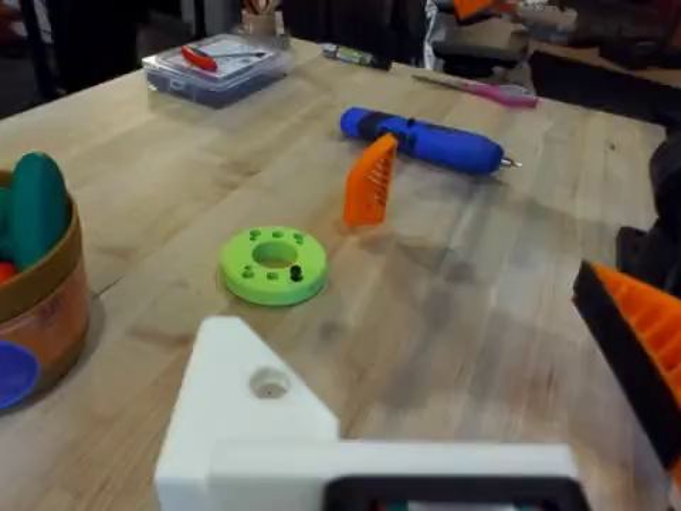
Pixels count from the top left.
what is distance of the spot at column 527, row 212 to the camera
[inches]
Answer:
22.7
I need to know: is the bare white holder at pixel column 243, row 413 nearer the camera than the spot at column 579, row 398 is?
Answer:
yes
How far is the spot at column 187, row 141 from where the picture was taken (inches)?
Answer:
24.9
